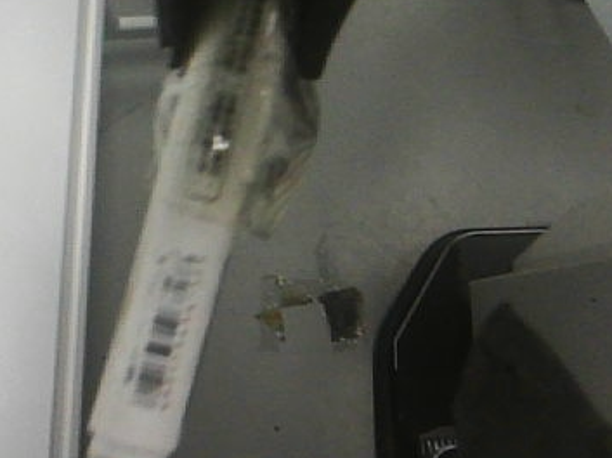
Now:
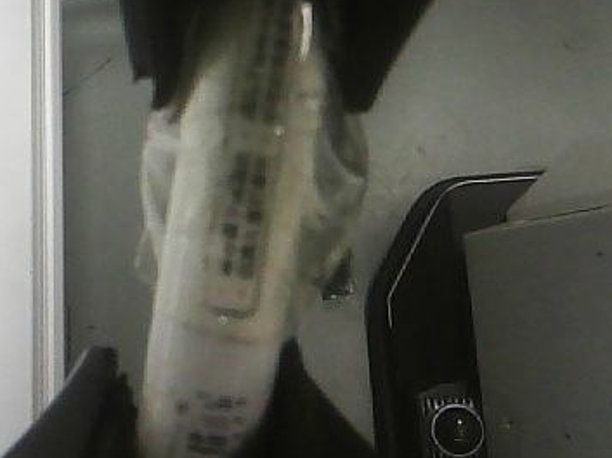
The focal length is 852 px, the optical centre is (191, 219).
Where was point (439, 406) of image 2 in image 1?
[439, 447]
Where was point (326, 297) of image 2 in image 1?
[335, 339]
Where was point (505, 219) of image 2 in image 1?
[511, 268]
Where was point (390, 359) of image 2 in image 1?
[395, 401]
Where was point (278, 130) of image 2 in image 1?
moved
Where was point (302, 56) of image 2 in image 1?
moved
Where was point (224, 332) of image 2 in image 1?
moved
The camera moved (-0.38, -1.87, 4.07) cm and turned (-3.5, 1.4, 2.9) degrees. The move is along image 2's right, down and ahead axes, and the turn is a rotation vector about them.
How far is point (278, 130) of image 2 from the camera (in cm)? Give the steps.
Match in image 1: it moved, so can't triangulate
Estimated depth ~ 10.4 cm
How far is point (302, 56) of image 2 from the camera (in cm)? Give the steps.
Match in image 1: it moved, so can't triangulate
Estimated depth ~ 10.2 cm
